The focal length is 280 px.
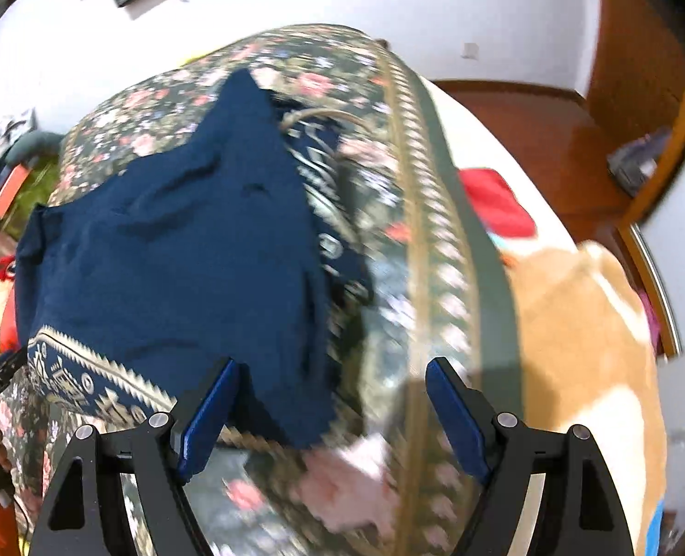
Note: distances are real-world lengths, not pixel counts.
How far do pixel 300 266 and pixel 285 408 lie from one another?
0.064 meters

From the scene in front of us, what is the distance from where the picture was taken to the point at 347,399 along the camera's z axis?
0.492 feet

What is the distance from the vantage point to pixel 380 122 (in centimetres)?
29.8

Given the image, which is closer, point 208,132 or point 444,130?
point 208,132

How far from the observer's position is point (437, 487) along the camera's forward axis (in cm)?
11.2

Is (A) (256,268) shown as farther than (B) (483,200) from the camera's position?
No

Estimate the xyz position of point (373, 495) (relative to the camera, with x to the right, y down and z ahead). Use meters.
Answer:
(0.018, 0.114, 0.117)

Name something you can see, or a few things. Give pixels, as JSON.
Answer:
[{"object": "wooden door", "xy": [638, 62]}, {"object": "tan blanket", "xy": [583, 353]}]

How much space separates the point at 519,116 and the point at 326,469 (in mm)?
1567

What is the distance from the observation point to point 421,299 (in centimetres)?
16.0

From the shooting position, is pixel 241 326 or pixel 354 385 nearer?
pixel 241 326

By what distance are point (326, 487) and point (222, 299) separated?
11.3 centimetres

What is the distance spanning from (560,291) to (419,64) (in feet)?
4.637

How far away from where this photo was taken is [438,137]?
27.6 cm

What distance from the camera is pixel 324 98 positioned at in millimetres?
312

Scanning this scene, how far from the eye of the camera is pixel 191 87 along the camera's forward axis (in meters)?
0.389

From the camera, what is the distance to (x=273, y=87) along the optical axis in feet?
1.000

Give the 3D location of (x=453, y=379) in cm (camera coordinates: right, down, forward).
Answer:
(3.9, 3.5, 9.1)
